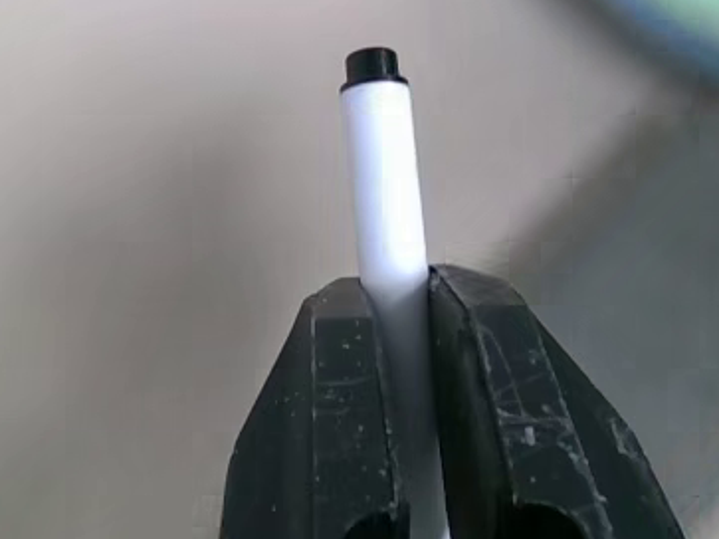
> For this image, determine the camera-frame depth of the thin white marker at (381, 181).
10 cm
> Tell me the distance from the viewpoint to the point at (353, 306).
9 cm
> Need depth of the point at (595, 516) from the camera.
6 cm
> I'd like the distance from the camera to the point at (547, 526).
6 cm
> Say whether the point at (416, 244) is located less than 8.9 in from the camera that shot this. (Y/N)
Y
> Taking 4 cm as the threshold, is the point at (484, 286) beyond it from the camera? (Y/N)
Y
